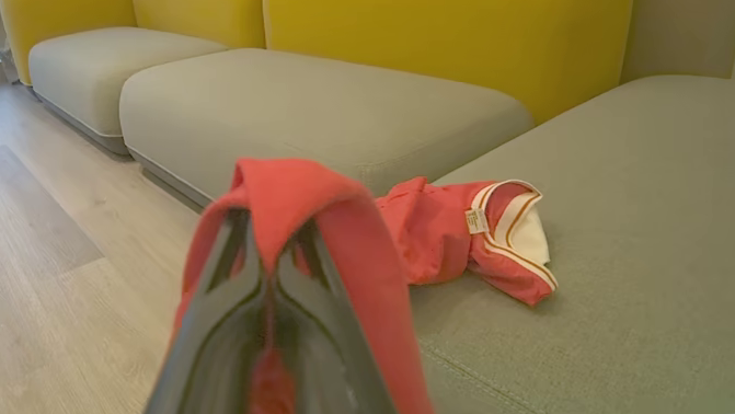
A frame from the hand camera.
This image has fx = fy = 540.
The spot at 73,142 is farther from the camera than the spot at 719,104 by 1.0 meters.
Looking at the spot at 438,358 and the spot at 493,57, what sits nearer the lens is the spot at 438,358.
Of the spot at 603,64 and the spot at 731,382, the one nearer the lens is the spot at 731,382.
